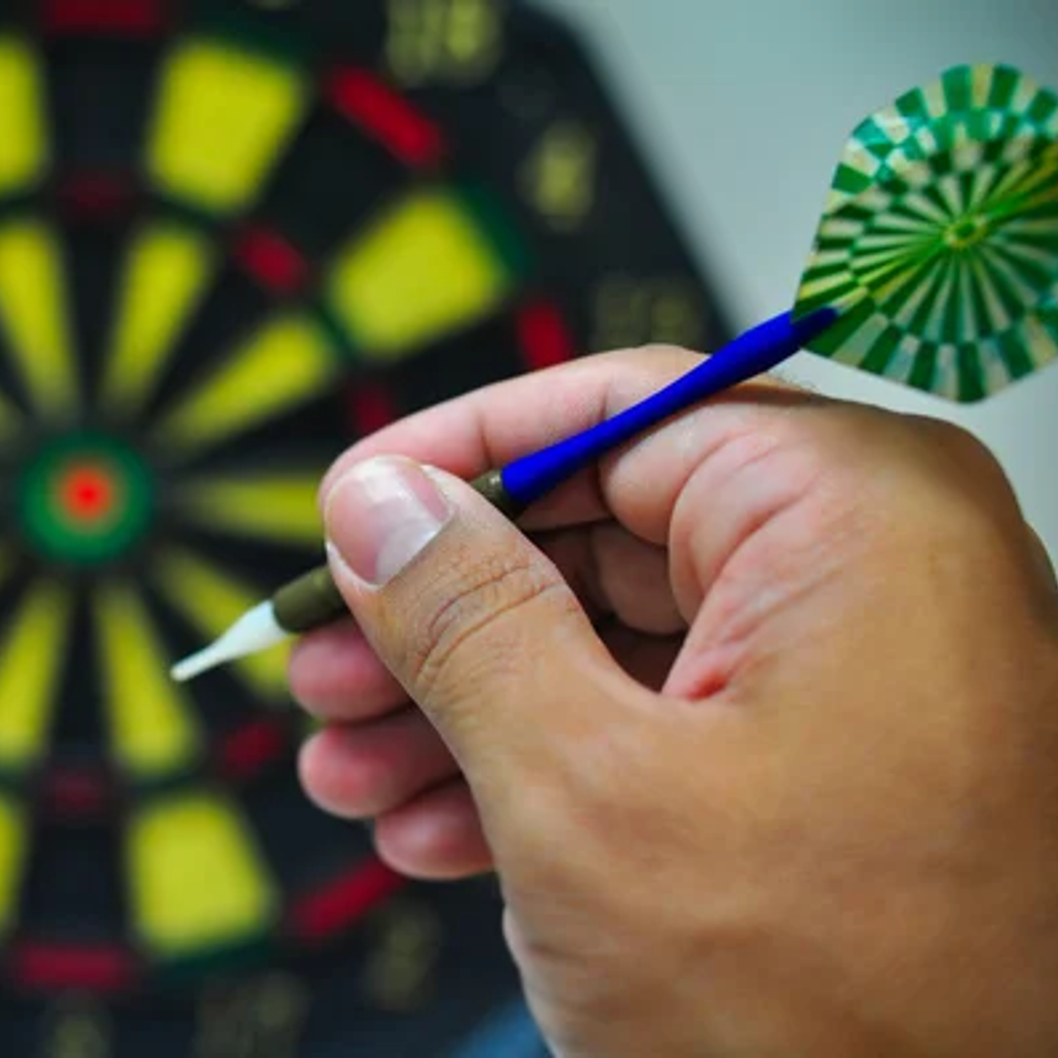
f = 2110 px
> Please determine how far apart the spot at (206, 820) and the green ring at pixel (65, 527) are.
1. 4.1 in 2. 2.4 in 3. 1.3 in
1
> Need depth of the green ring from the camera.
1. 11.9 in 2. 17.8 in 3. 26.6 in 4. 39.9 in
3
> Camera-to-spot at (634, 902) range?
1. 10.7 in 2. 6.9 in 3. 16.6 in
3
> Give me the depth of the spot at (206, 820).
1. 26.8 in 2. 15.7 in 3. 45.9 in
1
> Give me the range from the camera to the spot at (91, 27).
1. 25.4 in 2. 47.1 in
1
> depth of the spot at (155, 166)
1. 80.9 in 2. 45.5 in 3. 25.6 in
3
